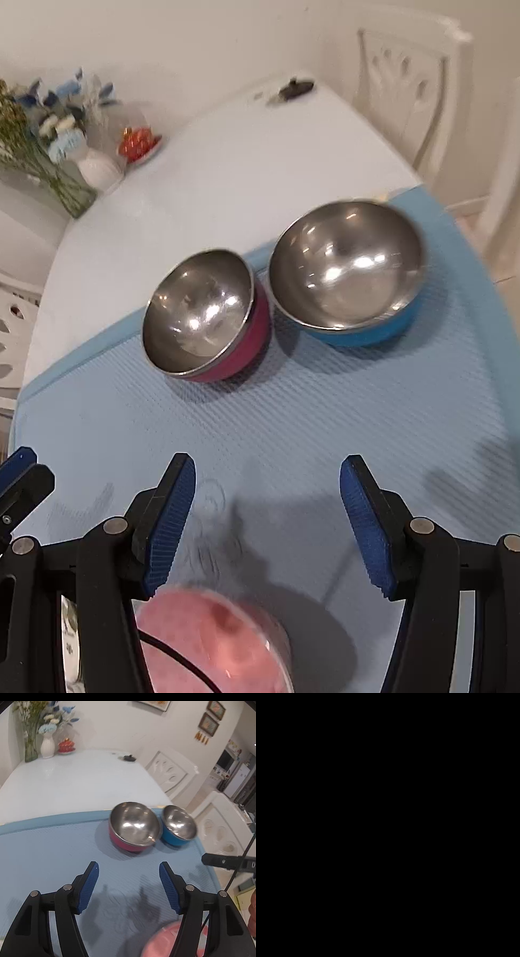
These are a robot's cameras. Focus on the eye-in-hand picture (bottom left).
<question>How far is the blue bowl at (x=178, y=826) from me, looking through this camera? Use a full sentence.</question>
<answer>The blue bowl at (x=178, y=826) is at a depth of 33.6 centimeters.</answer>
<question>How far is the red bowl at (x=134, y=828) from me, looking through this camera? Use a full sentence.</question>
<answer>The red bowl at (x=134, y=828) is at a depth of 29.8 centimeters.</answer>
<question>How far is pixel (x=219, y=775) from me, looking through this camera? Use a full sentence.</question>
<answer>Pixel (x=219, y=775) is at a depth of 282.0 centimeters.</answer>
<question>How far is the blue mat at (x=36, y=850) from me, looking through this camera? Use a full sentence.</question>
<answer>The blue mat at (x=36, y=850) is at a depth of 21.2 centimeters.</answer>
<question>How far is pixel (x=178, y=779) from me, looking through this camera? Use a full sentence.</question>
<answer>Pixel (x=178, y=779) is at a depth of 55.0 centimeters.</answer>
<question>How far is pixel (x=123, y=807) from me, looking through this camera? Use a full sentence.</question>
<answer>Pixel (x=123, y=807) is at a depth of 27.9 centimeters.</answer>
